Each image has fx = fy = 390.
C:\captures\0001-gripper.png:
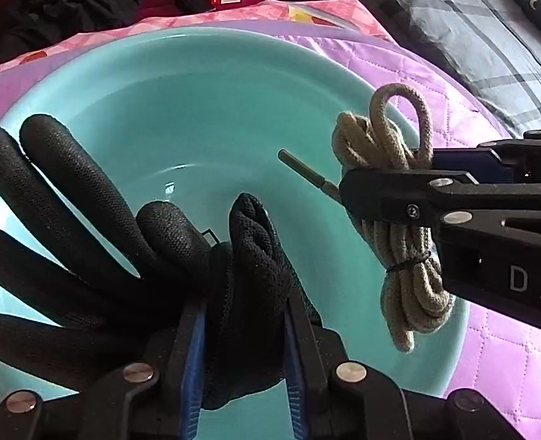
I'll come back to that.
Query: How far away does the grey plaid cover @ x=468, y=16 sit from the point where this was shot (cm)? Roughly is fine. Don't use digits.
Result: Ninety-seven centimetres.
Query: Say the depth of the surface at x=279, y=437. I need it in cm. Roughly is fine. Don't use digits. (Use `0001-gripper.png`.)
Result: Eighteen centimetres.
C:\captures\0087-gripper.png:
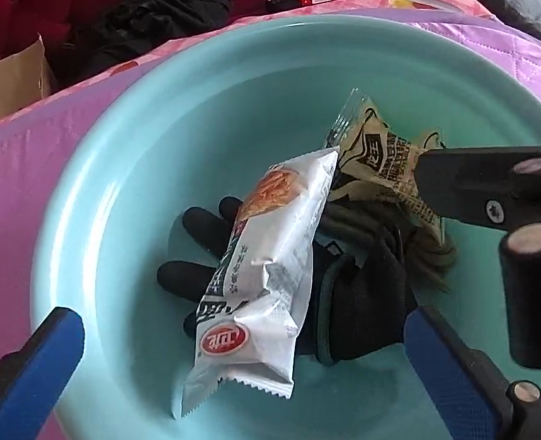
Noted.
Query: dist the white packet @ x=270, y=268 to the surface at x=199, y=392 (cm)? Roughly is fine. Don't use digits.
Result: Six centimetres.
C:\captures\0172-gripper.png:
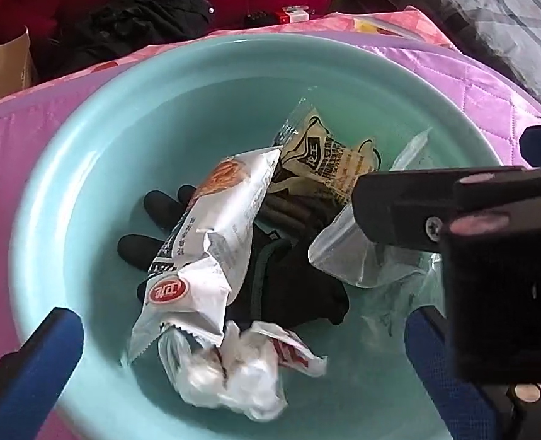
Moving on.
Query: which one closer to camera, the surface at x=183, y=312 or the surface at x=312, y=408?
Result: The surface at x=183, y=312.
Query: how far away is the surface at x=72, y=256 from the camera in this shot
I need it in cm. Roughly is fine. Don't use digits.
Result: Nineteen centimetres.
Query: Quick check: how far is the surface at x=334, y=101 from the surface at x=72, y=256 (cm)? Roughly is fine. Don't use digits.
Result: Nineteen centimetres.
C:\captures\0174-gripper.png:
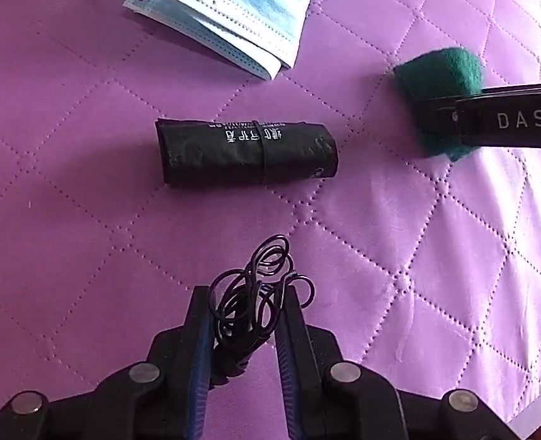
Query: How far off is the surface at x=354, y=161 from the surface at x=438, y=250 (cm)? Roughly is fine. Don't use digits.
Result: Seven centimetres.
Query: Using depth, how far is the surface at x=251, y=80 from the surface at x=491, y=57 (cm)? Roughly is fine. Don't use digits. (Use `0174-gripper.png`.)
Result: Nineteen centimetres.
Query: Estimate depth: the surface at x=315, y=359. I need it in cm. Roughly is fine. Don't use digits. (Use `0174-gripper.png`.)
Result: Eight centimetres.
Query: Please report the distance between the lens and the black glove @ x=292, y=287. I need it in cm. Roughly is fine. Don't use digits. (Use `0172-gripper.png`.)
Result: Twenty-one centimetres.
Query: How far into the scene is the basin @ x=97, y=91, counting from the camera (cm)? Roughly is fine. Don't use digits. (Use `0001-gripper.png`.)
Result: Twenty-one centimetres.
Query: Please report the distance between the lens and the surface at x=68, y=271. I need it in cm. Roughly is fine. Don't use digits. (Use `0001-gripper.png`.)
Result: Eleven centimetres.
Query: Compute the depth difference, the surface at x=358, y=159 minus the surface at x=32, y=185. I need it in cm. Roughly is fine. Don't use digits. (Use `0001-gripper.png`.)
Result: Four centimetres.
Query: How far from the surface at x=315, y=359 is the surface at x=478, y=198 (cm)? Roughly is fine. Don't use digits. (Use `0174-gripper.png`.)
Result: Seventeen centimetres.
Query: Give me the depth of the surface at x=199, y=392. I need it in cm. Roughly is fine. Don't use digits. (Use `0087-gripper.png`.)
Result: Sixteen centimetres.
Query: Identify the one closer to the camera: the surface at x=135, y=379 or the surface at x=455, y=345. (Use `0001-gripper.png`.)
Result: The surface at x=135, y=379.
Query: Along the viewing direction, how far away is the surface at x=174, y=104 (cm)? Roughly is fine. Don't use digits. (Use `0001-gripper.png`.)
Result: Twenty-five centimetres.
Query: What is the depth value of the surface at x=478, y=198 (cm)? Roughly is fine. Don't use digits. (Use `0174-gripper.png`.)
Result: Twenty-one centimetres.
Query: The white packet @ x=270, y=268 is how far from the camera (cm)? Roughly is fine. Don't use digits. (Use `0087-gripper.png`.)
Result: Sixteen centimetres.
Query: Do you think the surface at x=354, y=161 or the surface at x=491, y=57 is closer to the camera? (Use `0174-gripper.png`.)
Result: The surface at x=354, y=161.
